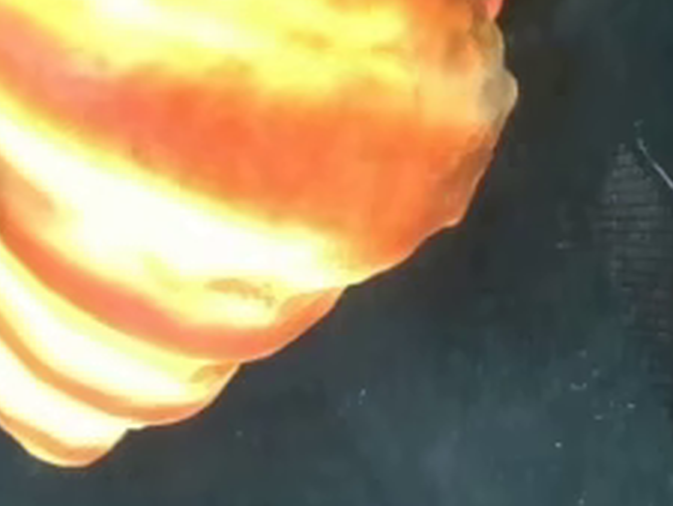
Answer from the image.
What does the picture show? A brightly lit orange and yellow ridged object, which looks like a croissant, is seen close up against a dark, speckled surface.
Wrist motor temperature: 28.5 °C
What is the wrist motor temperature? The wrist motor temperature is 28.5 °C.
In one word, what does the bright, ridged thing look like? Croissant
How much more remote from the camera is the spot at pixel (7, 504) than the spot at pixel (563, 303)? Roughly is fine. The spot at pixel (7, 504) is 30 millimetres farther back.
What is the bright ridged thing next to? It is next to a dark, speckled surface.
